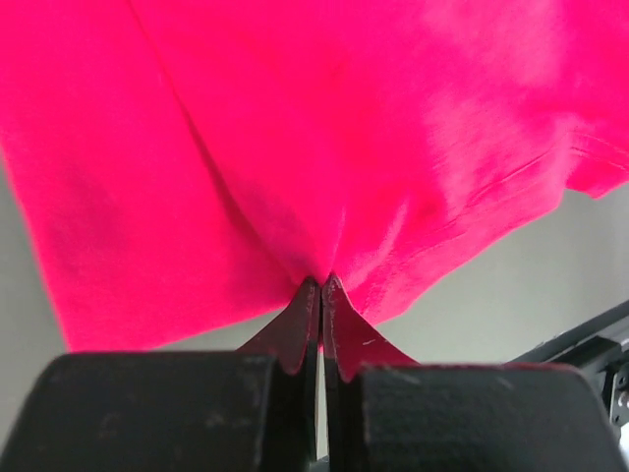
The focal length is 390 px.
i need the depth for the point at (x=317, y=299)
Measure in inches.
4.6 in.
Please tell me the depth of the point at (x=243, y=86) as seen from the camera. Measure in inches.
About 5.3 in from the camera.
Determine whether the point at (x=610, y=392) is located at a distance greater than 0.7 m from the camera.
No
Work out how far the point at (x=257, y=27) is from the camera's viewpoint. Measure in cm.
That's 13.0 cm.
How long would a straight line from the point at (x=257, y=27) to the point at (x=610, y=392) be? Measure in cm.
I get 39.5 cm.
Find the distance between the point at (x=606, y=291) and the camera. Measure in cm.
It's about 29.9 cm away.
